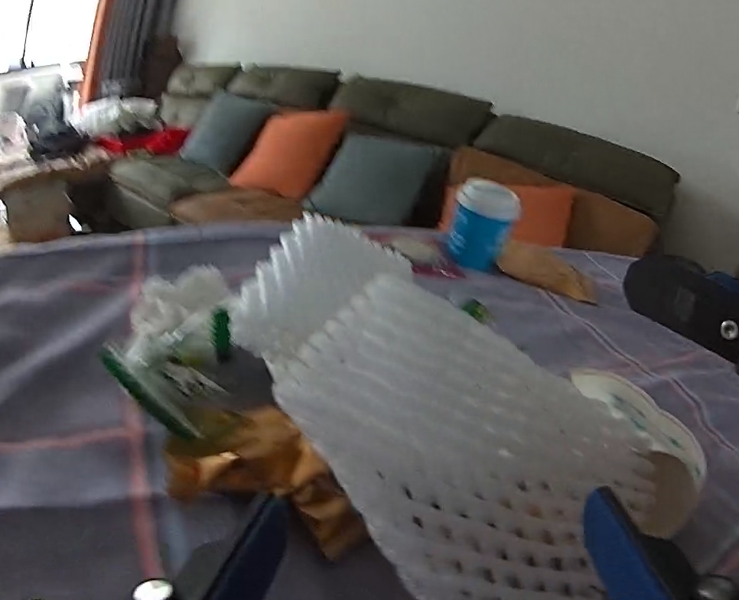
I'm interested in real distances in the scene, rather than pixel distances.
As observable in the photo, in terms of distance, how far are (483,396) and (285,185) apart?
1722 millimetres

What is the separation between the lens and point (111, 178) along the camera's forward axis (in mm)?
1916

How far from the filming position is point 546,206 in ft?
4.136

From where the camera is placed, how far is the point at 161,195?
166.5 cm

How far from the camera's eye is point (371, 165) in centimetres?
157.2

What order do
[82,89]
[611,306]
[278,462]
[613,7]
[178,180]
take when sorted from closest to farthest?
[278,462], [611,306], [613,7], [178,180], [82,89]

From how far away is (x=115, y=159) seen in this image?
6.548 ft

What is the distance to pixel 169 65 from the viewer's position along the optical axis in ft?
9.407

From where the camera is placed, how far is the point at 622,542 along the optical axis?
7.6 cm

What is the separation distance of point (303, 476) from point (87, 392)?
11.6 cm

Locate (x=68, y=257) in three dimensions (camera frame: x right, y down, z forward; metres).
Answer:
(-0.222, -0.039, 0.294)

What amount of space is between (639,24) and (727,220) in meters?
0.783

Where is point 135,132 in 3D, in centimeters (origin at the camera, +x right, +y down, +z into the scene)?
(-137.6, -100.3, 237.7)

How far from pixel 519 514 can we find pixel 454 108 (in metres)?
1.729

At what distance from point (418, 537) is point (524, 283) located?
34.0 cm

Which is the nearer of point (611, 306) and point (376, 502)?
point (376, 502)

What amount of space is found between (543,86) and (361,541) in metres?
1.778

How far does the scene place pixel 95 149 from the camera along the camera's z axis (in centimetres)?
218.7

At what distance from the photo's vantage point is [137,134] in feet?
7.737

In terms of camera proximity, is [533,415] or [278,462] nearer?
[533,415]

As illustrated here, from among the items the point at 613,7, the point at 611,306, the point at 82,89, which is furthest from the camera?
the point at 82,89

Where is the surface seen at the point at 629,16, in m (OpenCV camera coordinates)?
(0.869, -1.084, 1.295)

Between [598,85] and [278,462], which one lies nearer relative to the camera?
[278,462]
